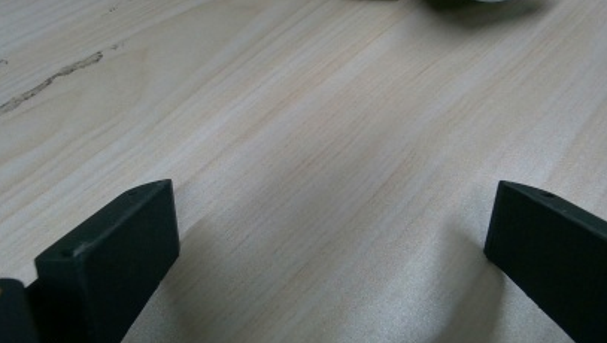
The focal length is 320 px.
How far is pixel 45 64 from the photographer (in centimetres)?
13.4

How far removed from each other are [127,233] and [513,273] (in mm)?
89

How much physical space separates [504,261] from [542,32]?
0.380 feet

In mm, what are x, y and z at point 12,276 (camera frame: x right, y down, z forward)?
(-87, 31, 96)

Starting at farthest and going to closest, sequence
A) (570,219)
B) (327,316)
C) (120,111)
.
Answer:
(120,111) > (327,316) > (570,219)

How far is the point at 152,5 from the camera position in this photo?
0.150 meters

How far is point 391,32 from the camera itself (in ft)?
0.466

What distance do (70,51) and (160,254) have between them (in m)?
0.113

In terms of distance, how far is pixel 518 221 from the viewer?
76mm

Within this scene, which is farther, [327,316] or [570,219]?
[327,316]

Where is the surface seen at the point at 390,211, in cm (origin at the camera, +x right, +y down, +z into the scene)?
(2.8, 1.3, 10.6)

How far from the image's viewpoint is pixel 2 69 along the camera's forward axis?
0.436 ft

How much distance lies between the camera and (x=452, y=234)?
103mm

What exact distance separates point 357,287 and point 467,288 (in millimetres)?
33

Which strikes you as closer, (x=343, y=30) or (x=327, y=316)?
(x=327, y=316)

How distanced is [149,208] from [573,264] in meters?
0.089

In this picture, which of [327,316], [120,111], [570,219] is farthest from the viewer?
[120,111]

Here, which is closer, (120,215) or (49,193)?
(120,215)

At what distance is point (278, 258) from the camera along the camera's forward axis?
0.100 metres

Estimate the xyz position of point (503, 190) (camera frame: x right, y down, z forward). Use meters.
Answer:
(0.049, 0.005, 0.080)

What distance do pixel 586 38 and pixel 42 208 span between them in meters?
0.224

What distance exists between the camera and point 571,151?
4.54 inches

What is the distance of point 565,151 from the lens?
115 mm
